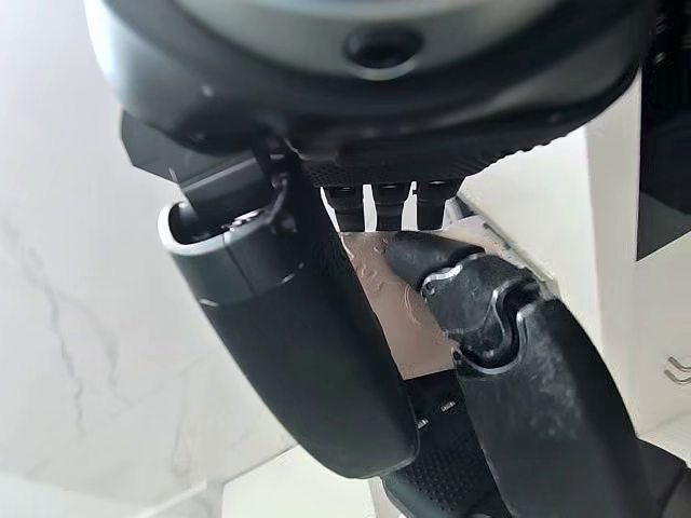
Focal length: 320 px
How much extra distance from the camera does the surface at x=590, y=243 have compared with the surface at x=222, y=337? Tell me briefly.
The surface at x=590, y=243 is 9.4 inches farther back.
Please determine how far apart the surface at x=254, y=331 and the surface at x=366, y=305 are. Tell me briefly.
About 1.0 inches apart.
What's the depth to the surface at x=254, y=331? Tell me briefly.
It's about 2.5 inches away.
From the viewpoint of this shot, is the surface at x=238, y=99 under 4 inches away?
Yes.
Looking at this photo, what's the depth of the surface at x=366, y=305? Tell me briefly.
The depth is 2.9 inches.
